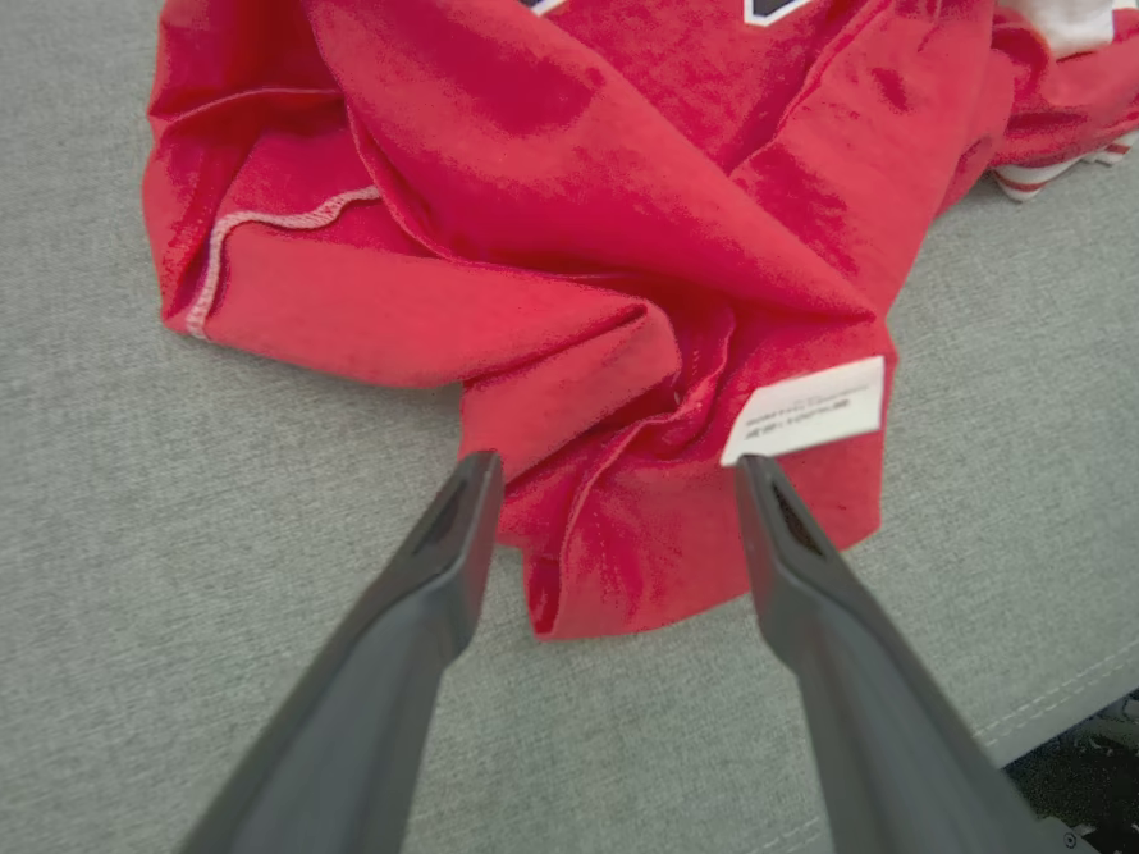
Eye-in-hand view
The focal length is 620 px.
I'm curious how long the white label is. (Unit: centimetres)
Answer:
Measured along its longest side, the white label is about 3.1 centimetres.
